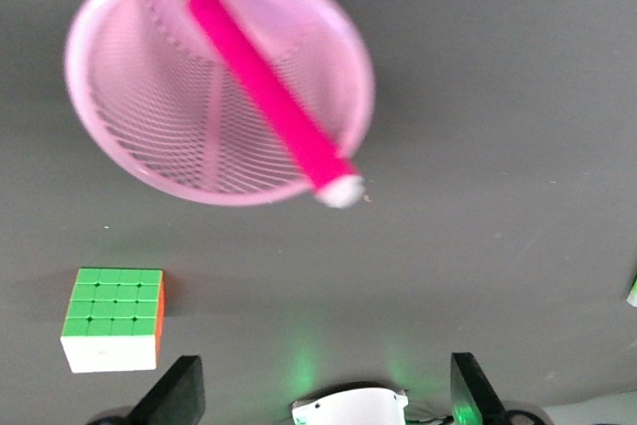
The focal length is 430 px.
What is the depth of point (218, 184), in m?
0.165
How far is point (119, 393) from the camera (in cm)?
50.8
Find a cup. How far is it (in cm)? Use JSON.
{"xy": [143, 139], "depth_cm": 15.4}
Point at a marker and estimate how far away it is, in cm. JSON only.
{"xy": [264, 95], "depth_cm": 13.6}
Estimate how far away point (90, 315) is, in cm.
30.1
